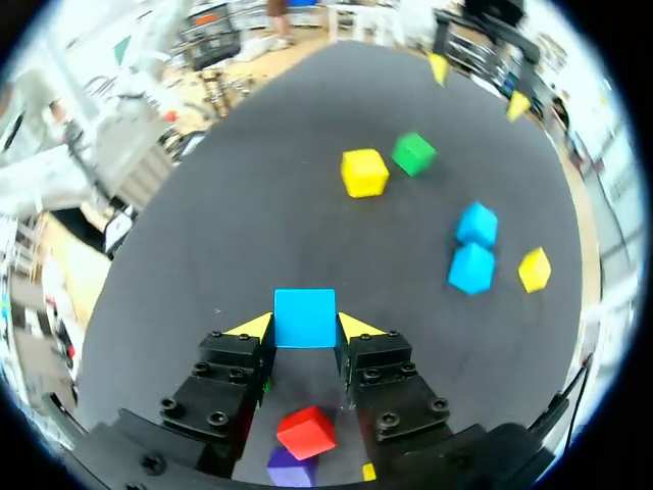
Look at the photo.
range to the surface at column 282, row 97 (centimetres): 27
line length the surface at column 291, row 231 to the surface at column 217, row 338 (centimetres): 13
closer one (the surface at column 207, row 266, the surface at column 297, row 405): surface at column 297, row 405
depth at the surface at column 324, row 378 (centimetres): 14
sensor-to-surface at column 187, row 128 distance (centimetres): 150
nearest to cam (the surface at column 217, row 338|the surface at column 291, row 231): surface at column 217, row 338
